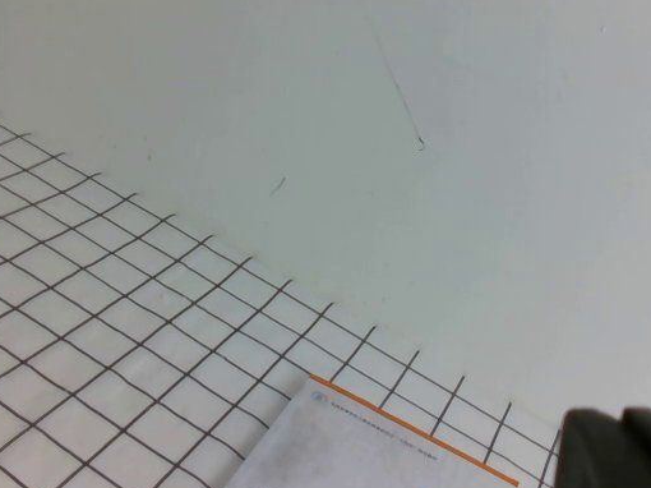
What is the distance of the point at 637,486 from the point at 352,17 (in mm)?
595

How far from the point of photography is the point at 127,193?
80.9cm

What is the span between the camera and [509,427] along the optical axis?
69.9cm

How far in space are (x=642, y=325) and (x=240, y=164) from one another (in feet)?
1.27

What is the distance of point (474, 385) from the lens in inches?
28.77

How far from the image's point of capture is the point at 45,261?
0.69 meters

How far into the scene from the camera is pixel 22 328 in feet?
2.01

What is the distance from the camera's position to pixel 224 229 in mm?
792

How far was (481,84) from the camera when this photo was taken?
2.044 ft

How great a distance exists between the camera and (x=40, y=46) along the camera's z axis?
0.80 m

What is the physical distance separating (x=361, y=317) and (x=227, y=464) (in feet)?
0.78

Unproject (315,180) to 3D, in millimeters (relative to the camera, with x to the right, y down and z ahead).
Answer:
(-9, -59, 725)

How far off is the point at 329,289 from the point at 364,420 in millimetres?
172

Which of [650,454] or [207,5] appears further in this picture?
[207,5]

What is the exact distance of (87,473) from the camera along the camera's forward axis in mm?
526

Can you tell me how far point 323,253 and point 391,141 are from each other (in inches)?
5.42

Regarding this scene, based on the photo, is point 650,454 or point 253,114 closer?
point 650,454

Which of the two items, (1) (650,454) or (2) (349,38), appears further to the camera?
(2) (349,38)

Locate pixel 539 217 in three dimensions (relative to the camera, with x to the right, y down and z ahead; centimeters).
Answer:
(17.7, -2.2, 64.8)

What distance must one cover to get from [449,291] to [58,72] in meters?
0.46

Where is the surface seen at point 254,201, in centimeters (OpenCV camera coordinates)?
(-7.0, -4.2, 76.3)
